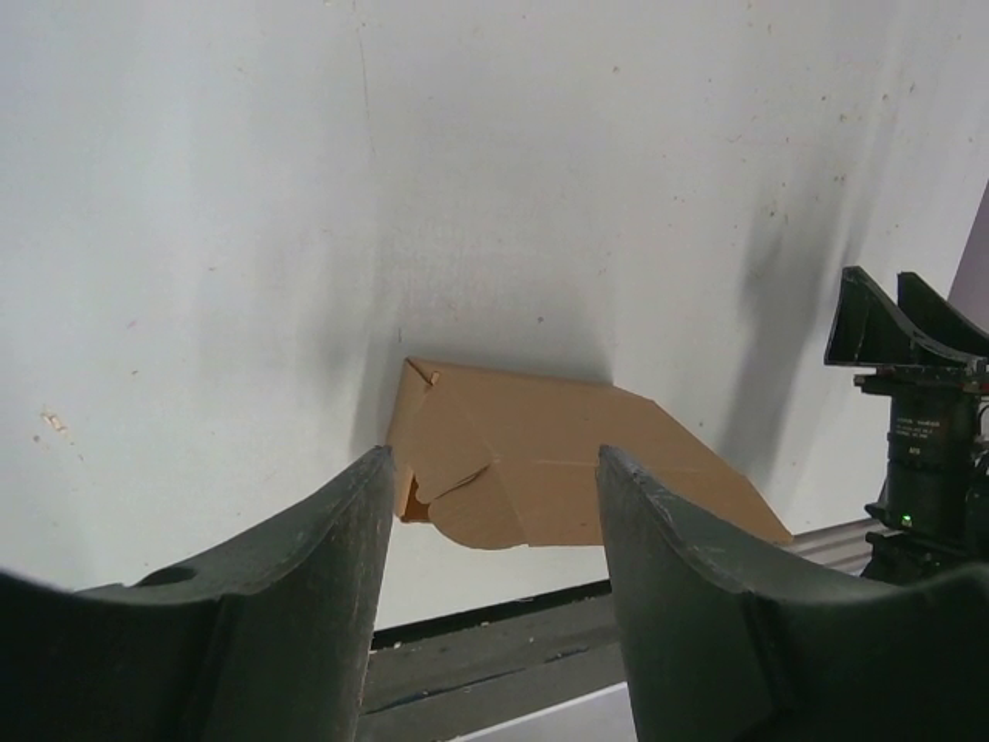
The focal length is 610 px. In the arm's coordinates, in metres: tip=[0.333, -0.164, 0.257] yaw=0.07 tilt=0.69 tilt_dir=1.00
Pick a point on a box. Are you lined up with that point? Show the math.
Box: at (570, 464)
Spot straight below the gripper: (315, 282)
Error right in the picture ≈ 0.094 m
Error up in the picture ≈ -0.079 m
Picture right, in the arm's axes = (cos(yaw), sin(yaw)) = (cos(0.07), sin(0.07)) = (0.998, 0.070)
Picture up, in the arm's axes = (-sin(yaw), cos(yaw)) = (-0.070, 0.998)
Move = error right · picture right + error up · picture up = 0.094 · (0.998, 0.070) + (-0.079) · (-0.070, 0.998) = (0.099, -0.072) m
Goal = tip + move = (0.333, -0.164) + (0.099, -0.072) = (0.432, -0.236) m
Length of the move = √(0.099² + (-0.072)²) = 0.122 m
Lined up (within 0.02 m)? 0.122 ≥ 0.02, so no
